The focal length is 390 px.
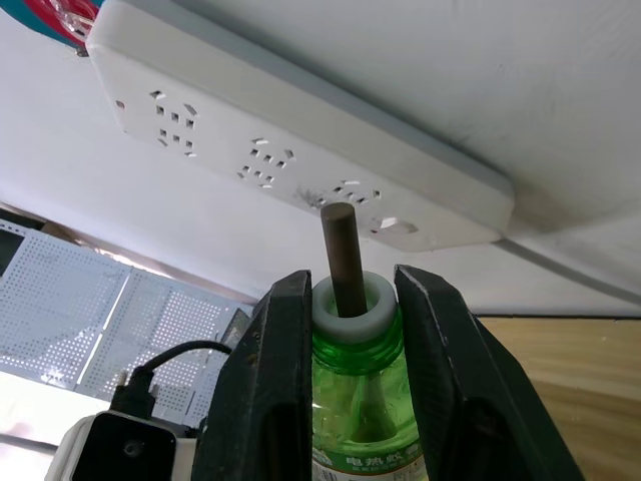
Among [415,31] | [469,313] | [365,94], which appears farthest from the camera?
[365,94]

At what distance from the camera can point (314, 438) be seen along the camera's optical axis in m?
0.095

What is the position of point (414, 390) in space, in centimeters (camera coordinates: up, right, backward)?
(-3.1, 2.0, -8.2)

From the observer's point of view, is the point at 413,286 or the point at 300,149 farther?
the point at 300,149

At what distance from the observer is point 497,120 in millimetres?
149

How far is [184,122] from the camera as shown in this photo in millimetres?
158

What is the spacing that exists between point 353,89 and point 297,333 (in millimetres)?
122

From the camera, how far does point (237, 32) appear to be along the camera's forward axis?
0.149 meters

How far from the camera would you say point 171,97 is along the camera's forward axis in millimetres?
143

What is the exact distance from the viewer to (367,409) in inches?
3.61

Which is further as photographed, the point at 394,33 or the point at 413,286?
the point at 394,33

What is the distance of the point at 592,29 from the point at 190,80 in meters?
0.121

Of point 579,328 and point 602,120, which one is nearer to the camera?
point 602,120

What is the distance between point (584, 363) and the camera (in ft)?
0.951

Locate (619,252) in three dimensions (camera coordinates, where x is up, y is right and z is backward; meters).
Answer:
(-0.004, 0.163, -0.210)

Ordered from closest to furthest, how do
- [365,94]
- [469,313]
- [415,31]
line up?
1. [469,313]
2. [415,31]
3. [365,94]

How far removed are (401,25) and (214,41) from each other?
0.207ft

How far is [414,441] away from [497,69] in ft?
0.371

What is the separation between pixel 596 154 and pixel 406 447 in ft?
0.434

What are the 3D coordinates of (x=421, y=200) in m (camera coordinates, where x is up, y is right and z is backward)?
(0.018, 0.042, -0.162)

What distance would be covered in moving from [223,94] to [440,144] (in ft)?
0.290

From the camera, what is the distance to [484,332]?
70 millimetres

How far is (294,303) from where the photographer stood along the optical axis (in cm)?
7.8
